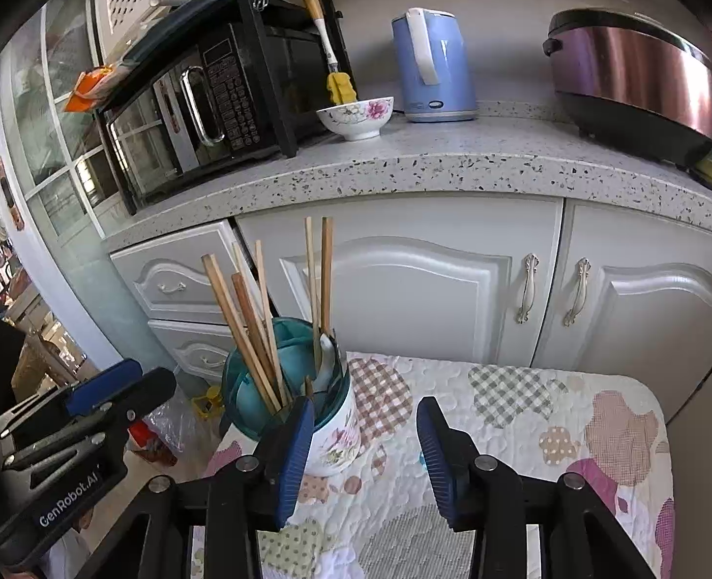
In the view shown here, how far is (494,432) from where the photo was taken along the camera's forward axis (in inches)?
11.23

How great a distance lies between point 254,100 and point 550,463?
2.012ft

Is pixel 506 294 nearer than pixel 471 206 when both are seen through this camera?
No

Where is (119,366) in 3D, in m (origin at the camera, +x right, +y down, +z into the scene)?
(-0.149, 0.042, 0.143)

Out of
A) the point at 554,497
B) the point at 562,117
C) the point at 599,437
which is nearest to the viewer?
the point at 554,497

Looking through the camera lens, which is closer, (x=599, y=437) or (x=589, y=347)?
(x=599, y=437)

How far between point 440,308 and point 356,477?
0.250 m

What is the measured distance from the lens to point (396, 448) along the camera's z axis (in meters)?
0.299

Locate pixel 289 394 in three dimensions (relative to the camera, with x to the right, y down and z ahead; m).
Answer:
(-0.069, 0.108, 0.296)

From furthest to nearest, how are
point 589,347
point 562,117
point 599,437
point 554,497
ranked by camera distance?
point 562,117 → point 589,347 → point 599,437 → point 554,497

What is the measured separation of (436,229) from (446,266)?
0.056m

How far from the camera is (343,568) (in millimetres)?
196

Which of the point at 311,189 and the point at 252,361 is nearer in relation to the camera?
the point at 252,361

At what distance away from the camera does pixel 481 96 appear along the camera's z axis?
0.564 meters

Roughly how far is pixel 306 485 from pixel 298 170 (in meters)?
0.356

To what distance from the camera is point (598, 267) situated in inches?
11.34

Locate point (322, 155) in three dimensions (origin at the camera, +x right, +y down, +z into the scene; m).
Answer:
(-0.044, -0.179, 0.376)

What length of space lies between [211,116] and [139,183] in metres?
0.443

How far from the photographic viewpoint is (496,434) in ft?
0.925

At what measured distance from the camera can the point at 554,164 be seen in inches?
9.06

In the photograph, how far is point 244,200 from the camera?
373mm

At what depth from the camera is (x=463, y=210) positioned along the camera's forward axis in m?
0.314

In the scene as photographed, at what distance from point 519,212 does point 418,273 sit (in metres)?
0.154
